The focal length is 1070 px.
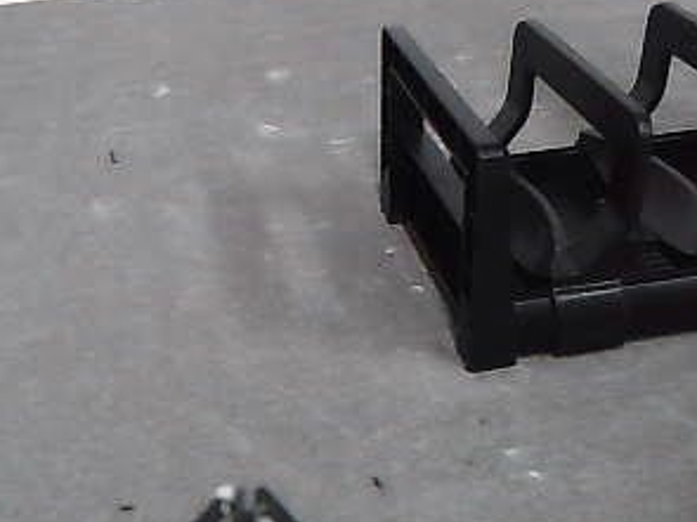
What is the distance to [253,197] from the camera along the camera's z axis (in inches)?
18.18

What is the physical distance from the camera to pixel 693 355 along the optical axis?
35.6cm

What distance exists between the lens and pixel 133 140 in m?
0.519

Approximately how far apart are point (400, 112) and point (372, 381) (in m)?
0.117

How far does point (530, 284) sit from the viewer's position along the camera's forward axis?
36.0 cm

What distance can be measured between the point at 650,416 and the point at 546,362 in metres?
0.038

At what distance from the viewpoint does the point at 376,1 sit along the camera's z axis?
69.0cm

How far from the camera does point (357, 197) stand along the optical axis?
18.08 inches

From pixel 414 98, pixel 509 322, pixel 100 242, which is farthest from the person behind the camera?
pixel 100 242

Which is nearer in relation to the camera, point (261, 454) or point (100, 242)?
point (261, 454)

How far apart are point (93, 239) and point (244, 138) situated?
0.368ft

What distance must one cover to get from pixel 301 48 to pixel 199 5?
11.4cm

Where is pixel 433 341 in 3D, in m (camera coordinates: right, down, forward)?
(0.029, 0.027, 0.366)

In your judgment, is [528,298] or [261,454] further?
[528,298]

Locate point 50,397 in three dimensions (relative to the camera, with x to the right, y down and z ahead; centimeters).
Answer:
(-9.7, 4.5, 34.1)

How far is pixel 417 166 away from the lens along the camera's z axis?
40.8cm

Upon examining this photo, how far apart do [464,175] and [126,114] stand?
26.1 cm

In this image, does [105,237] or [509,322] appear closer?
[509,322]

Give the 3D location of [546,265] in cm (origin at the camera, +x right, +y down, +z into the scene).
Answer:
(6.4, 0.2, 35.9)

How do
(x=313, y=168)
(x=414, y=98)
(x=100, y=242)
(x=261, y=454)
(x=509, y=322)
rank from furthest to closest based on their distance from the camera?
1. (x=313, y=168)
2. (x=100, y=242)
3. (x=414, y=98)
4. (x=509, y=322)
5. (x=261, y=454)

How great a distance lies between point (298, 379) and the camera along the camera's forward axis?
34.9cm

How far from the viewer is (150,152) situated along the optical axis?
1.655 ft

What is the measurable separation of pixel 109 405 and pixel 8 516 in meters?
0.054
